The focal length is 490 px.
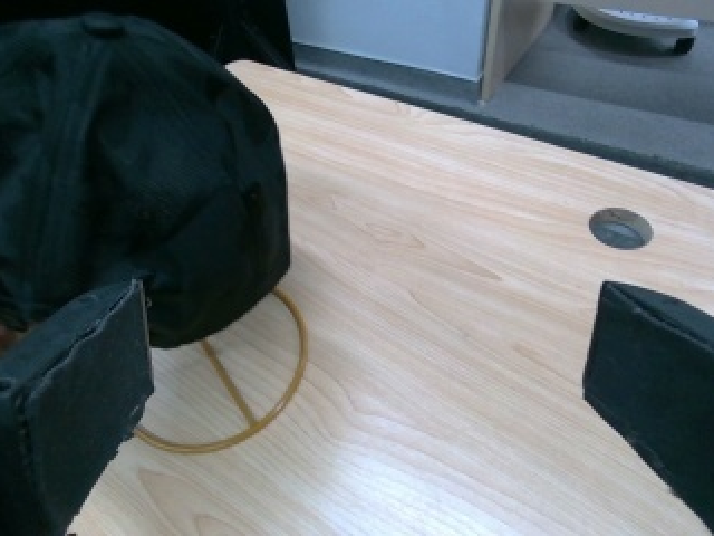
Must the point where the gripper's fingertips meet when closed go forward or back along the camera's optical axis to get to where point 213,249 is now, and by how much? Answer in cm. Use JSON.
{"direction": "forward", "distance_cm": 9.6}

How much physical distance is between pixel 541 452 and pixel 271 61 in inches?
60.53

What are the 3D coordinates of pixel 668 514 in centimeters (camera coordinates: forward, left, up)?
(29.7, -18.3, -14.5)

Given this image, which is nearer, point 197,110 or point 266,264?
point 197,110

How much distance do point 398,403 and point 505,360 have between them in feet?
0.283

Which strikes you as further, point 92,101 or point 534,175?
point 534,175

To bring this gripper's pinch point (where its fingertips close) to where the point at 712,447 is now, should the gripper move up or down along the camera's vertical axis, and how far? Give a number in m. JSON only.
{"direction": "down", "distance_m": 0.018}

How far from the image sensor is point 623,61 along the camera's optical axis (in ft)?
5.398

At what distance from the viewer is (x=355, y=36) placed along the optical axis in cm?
167.2

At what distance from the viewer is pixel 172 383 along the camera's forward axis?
0.372 metres

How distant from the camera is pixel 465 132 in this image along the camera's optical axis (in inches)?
21.48

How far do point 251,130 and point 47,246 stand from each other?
0.111 metres

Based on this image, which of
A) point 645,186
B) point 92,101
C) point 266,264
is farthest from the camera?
point 645,186

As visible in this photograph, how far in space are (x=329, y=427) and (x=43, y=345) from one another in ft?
0.969

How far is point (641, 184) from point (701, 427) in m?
0.467

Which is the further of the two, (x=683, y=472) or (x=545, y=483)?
(x=545, y=483)

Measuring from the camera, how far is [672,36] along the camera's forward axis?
63.11 inches

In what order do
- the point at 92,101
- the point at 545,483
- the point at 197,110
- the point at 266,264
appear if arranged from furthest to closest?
the point at 545,483
the point at 266,264
the point at 197,110
the point at 92,101

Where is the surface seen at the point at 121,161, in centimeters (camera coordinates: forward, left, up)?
(18.4, 9.2, 4.2)

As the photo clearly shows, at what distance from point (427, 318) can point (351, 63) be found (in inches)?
62.22

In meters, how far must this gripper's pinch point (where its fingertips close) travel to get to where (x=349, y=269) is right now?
0.321

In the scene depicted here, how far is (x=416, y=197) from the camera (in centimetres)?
48.6

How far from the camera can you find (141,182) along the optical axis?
186 millimetres

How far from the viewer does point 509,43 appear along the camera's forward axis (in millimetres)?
1565

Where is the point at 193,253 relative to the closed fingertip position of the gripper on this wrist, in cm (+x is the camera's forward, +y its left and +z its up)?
(9.0, 7.1, 1.3)

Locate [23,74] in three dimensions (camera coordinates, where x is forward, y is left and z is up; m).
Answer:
(0.187, 0.135, 0.078)

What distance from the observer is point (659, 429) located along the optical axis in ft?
0.254
